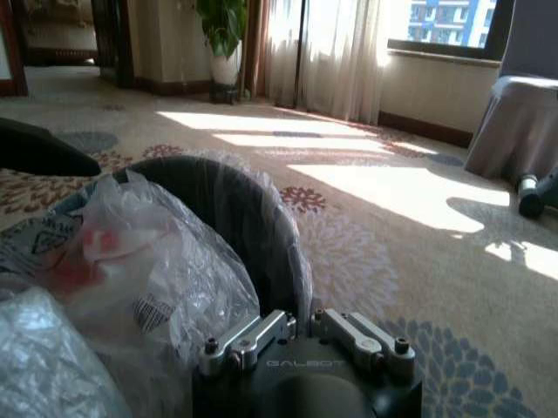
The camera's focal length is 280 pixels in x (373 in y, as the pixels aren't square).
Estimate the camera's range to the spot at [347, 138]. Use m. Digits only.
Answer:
2.10
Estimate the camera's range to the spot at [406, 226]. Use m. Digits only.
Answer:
1.13
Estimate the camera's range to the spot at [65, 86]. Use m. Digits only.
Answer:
2.66
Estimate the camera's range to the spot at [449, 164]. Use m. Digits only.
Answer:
1.86
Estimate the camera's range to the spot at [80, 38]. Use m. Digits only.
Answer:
3.72
